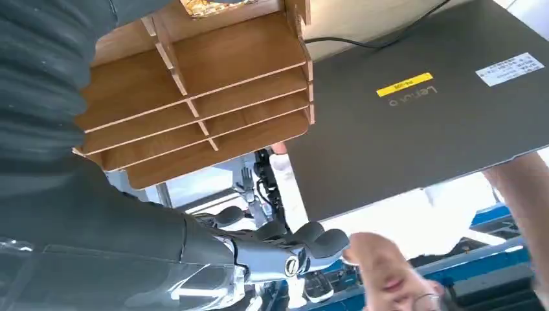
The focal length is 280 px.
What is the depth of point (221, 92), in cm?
25.8
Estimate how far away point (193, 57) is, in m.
0.240
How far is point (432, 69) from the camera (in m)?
0.396
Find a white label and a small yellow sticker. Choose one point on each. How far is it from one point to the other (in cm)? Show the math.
White label: pixel (521, 64), depth ≈ 36.1 cm
Small yellow sticker: pixel (426, 77), depth ≈ 39.2 cm
Offset across the image ≈ 10.7 cm
Depth offset = 39.2 − 36.1 = 3.1 cm
Distance = √(offset across the image² + depth offset²) = √(10.7² + 3.1²) = 11.1 cm
